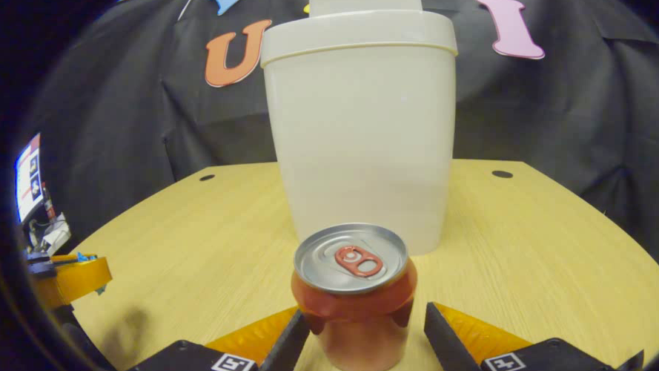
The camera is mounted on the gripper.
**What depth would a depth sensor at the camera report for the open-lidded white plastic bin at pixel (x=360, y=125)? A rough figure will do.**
213mm.

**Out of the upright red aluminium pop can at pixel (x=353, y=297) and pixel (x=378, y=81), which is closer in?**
The upright red aluminium pop can at pixel (x=353, y=297).

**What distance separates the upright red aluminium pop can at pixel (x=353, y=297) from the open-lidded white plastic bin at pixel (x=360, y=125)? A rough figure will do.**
170mm.

